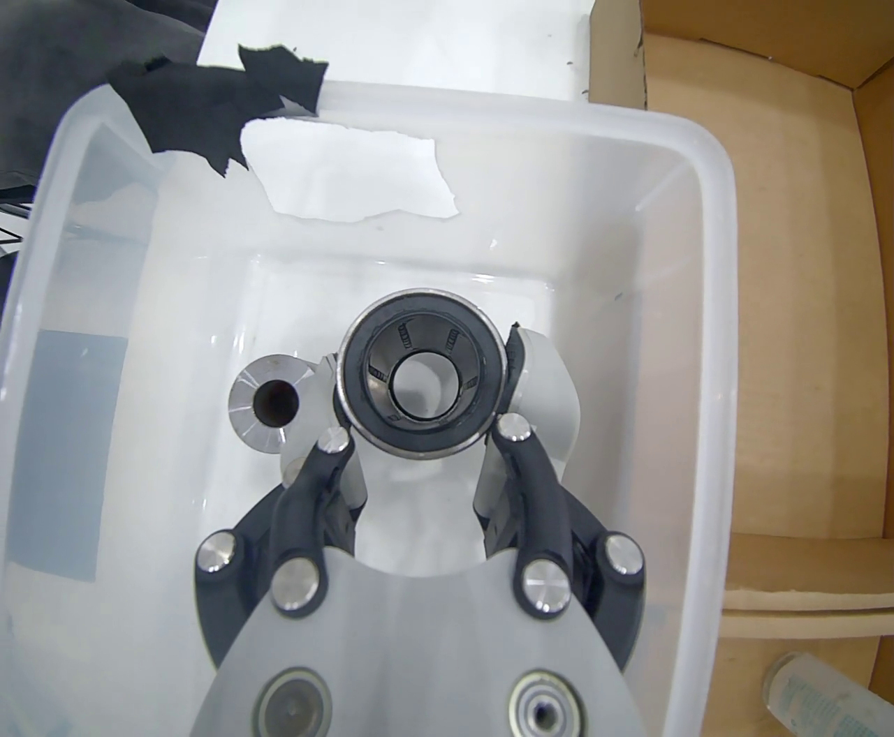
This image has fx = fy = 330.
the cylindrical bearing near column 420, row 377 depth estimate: 17.0 centimetres.
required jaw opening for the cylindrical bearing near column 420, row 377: 5.2 centimetres.
